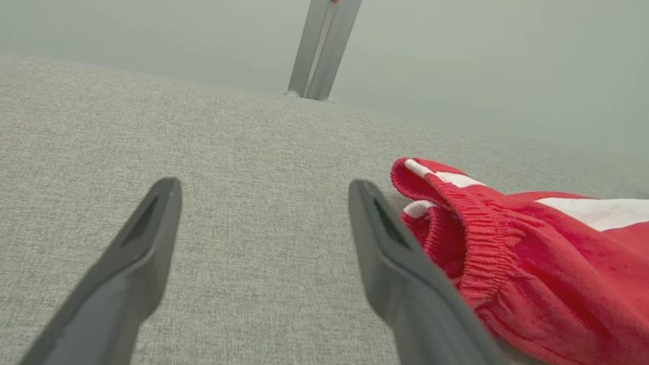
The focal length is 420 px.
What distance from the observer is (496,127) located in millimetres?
892

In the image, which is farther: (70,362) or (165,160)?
(165,160)

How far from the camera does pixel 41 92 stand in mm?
301

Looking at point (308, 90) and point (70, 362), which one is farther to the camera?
point (308, 90)

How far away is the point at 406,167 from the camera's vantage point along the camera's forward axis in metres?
0.276

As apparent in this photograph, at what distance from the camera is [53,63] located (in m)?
0.360

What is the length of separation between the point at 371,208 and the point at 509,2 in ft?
2.521

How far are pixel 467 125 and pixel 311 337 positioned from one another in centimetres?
75.0

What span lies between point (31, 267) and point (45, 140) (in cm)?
11.0

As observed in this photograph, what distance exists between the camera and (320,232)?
0.266 metres

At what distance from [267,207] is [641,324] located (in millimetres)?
195

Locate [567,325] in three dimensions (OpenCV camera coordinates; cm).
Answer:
(11.4, 6.7, 21.7)

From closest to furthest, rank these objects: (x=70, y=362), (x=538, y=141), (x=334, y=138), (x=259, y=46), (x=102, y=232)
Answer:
(x=70, y=362), (x=102, y=232), (x=334, y=138), (x=538, y=141), (x=259, y=46)

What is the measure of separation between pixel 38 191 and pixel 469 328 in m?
0.239

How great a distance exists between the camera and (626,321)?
21.1 centimetres

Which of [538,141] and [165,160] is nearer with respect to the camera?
[165,160]

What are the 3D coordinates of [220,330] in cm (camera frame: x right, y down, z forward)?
(-4.9, 7.0, 19.4)

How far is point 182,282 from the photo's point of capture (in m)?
0.205

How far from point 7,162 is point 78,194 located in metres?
0.055

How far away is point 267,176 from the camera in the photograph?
0.971 feet

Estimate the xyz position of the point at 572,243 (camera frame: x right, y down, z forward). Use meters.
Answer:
(0.128, 0.031, 0.240)

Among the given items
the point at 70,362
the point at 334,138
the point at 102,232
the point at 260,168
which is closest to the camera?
the point at 70,362

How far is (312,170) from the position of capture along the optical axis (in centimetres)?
31.9
